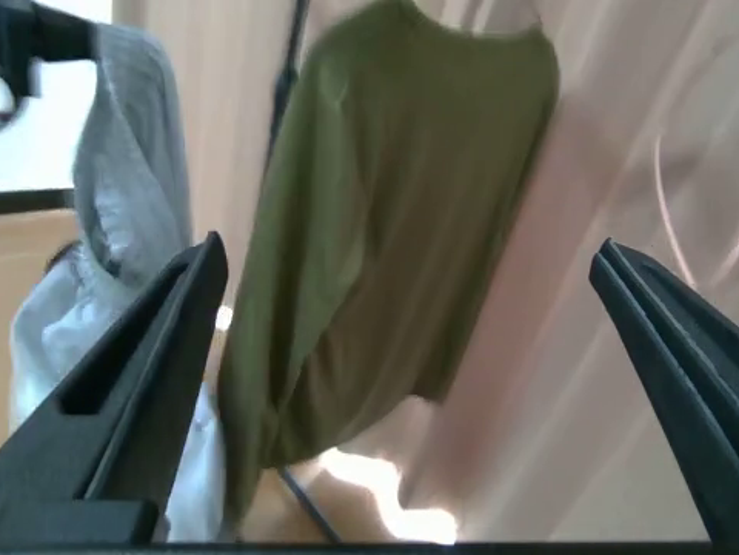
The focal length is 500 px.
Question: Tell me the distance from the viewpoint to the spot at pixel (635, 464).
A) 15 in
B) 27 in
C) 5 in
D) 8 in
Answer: B) 27 in

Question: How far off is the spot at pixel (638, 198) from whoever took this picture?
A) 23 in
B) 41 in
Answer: A) 23 in

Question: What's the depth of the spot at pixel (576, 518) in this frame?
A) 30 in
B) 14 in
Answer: A) 30 in

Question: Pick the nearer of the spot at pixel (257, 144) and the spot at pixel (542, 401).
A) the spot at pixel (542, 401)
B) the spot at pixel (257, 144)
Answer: A) the spot at pixel (542, 401)

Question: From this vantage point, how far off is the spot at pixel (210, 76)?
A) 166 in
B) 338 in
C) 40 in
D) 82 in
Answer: C) 40 in

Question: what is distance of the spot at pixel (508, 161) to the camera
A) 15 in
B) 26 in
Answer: B) 26 in

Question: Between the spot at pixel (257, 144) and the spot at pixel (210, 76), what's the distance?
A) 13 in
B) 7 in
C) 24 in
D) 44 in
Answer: B) 7 in

